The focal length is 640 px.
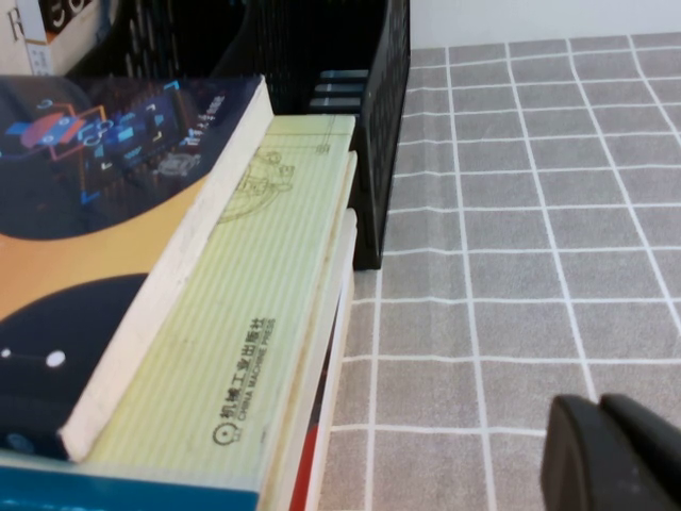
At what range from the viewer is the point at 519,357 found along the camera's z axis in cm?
31.6

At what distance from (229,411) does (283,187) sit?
10.2cm

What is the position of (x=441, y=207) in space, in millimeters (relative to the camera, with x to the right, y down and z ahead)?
(65, -39, 406)

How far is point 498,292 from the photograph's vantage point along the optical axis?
1.145 feet

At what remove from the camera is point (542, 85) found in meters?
0.51

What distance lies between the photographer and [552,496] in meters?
0.11

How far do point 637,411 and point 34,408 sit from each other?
13.9cm

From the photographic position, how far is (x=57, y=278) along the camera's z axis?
19.8 centimetres

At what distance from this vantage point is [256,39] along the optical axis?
40.0cm

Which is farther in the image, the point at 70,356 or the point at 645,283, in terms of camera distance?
the point at 645,283

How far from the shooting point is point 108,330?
0.595 feet

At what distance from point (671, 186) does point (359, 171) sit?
215 mm

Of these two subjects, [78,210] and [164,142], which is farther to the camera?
[164,142]

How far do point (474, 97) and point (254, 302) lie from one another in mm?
354

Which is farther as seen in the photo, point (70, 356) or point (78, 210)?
point (78, 210)

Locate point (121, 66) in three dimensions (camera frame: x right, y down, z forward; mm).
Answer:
(-136, -127, 408)

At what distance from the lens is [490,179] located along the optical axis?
424 millimetres
